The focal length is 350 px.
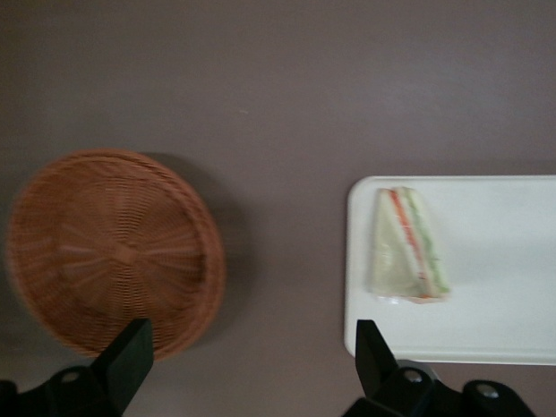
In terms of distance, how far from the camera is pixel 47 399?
9.7 cm

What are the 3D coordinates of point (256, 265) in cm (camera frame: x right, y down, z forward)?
(-3.0, 8.0, 48.8)

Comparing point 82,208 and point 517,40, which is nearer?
point 517,40

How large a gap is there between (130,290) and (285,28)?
41.1 centimetres

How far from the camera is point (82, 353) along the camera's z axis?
1.554 feet

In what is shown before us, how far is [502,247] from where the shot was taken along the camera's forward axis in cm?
45.2

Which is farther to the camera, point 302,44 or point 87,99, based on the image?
point 87,99

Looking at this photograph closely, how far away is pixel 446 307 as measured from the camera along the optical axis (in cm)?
47.3

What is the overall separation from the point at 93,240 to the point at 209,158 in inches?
7.98

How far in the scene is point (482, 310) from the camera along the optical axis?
46.9 centimetres

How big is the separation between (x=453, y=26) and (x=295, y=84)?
200 mm

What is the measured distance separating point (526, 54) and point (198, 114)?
0.407 metres

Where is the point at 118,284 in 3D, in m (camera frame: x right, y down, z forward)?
(-0.228, 0.108, 0.497)

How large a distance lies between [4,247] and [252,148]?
39.9cm

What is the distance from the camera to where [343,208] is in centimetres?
46.3

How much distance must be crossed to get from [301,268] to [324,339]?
0.376ft

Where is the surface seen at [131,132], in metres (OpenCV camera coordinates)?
(-0.197, -0.101, 0.467)

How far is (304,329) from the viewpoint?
1.640ft

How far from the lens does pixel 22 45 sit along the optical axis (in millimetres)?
459

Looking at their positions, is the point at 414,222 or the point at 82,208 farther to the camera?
the point at 82,208

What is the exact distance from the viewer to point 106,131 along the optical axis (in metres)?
0.470
